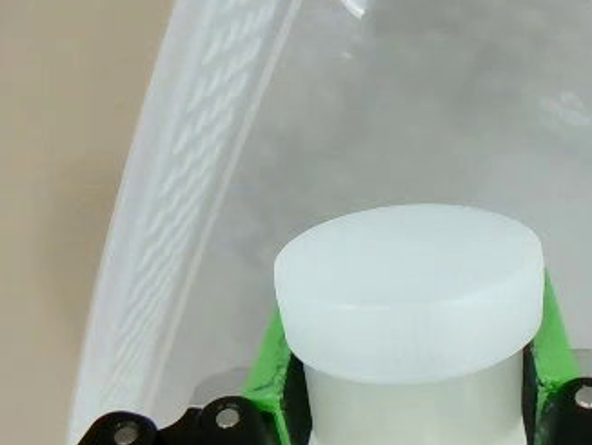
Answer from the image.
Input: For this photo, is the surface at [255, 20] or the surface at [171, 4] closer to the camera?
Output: the surface at [255, 20]
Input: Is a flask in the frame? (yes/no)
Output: yes
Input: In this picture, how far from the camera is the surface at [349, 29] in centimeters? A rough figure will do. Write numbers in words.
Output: nineteen centimetres
